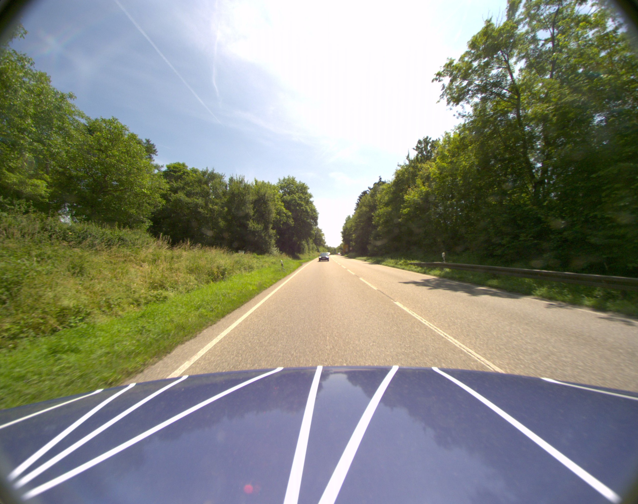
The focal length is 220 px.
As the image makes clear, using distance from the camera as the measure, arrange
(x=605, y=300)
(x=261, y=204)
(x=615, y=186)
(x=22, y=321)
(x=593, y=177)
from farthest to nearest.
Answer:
(x=261, y=204)
(x=593, y=177)
(x=615, y=186)
(x=605, y=300)
(x=22, y=321)

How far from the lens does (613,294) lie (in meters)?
5.45

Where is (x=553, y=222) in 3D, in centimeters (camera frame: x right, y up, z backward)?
(962, 130, -923)

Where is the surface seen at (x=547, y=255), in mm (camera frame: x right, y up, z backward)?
(11374, -46, -11206)

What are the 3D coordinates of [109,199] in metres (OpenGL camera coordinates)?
(-17.09, 4.44, -18.21)

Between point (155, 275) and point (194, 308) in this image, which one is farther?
point (155, 275)

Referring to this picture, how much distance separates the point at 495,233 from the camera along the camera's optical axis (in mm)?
12921

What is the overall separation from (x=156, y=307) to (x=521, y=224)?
16390 millimetres

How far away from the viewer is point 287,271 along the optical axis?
1762 centimetres

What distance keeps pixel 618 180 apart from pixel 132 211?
32840 millimetres

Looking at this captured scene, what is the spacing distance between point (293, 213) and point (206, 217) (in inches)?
811

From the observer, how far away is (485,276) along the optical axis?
987 cm

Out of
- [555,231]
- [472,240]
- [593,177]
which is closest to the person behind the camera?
[593,177]

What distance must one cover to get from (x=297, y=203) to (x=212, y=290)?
1477 inches

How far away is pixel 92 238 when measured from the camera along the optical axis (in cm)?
1428

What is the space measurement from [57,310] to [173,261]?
7412 mm

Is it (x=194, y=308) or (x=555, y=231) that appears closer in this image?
(x=194, y=308)

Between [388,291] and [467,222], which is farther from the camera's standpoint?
[467,222]

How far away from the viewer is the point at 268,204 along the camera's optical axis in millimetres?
33834

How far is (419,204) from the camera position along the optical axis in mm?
23867

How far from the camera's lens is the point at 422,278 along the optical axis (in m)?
12.5

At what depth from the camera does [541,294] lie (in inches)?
275

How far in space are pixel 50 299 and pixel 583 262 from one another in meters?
17.2
